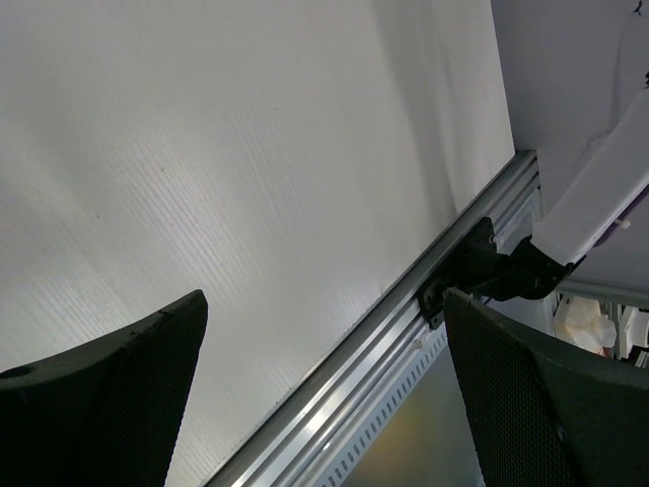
The distance between the lens and pixel column 45, row 427 is 6.4 centimeters.
From the lens, pixel column 102, row 390 is about 8.0 centimeters away.
From the camera's viewpoint, the farther of pixel column 193, row 420 and pixel column 148, row 106 is pixel column 193, row 420.
The Euclidean distance from pixel column 148, row 106 to pixel column 45, row 427 measures 26.3 centimeters.
The camera's distance to pixel column 362, row 135 comes out to 42.9 centimeters.
Between pixel column 255, row 198 and pixel column 119, row 232, the lens is nearest to pixel column 119, row 232.
